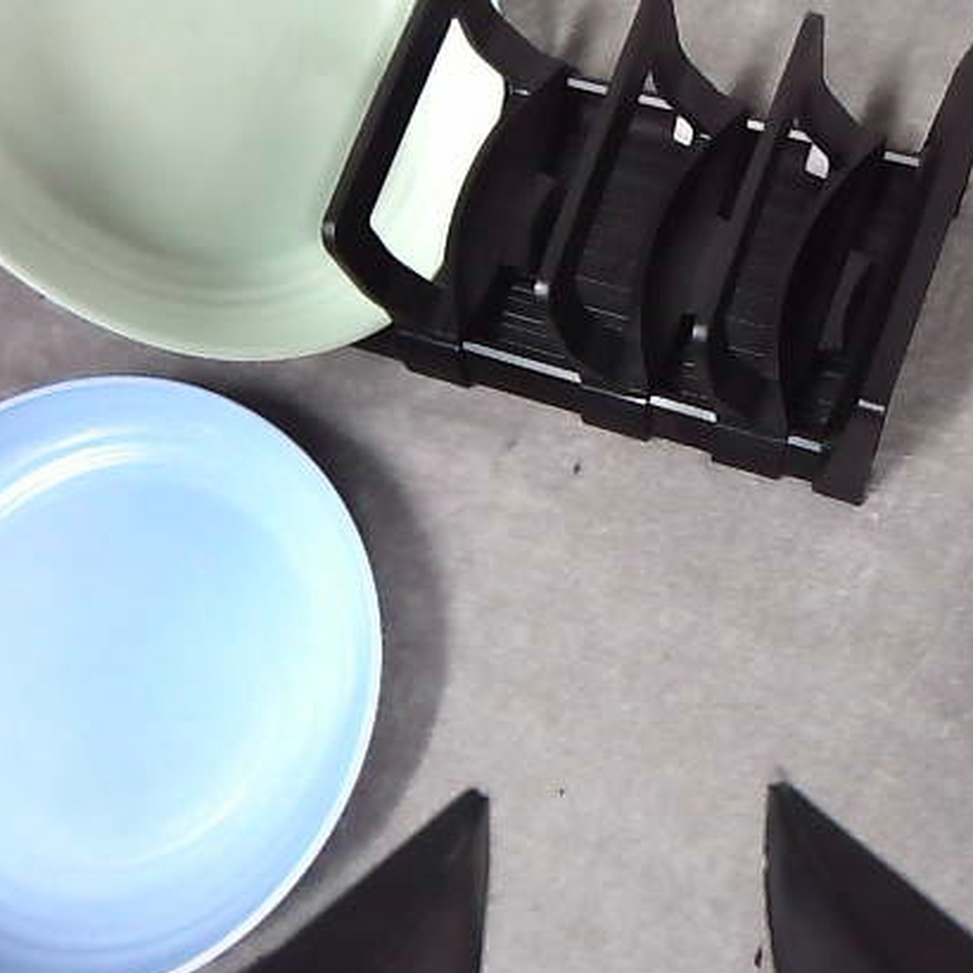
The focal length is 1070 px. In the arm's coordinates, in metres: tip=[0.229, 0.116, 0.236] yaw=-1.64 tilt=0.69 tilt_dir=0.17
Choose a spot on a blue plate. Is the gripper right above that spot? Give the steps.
Blue plate: pixel (93, 689)
Going straight down, the gripper lands at: (753, 871)
Error right in the image ≈ -0.215 m
Error up in the image ≈ 0.057 m
Image right, in the arm's axes = (cos(yaw), sin(yaw)) = (cos(-1.64), sin(-1.64)) = (-0.069, -0.998)
Image up, in the arm's axes = (-sin(yaw), cos(yaw)) = (0.998, -0.069)
Move = error right · image right + error up · image up = -0.215 · (-0.069, -0.998) + 0.057 · (0.998, -0.069) = (0.072, 0.211) m
Goal = tip + move = (0.229, 0.116) + (0.072, 0.211) = (0.301, 0.327) m
Distance to move = √(0.072² + 0.211²) = 0.223 m
Lined up (within 0.02 m)? 0.223 ≥ 0.02, so no
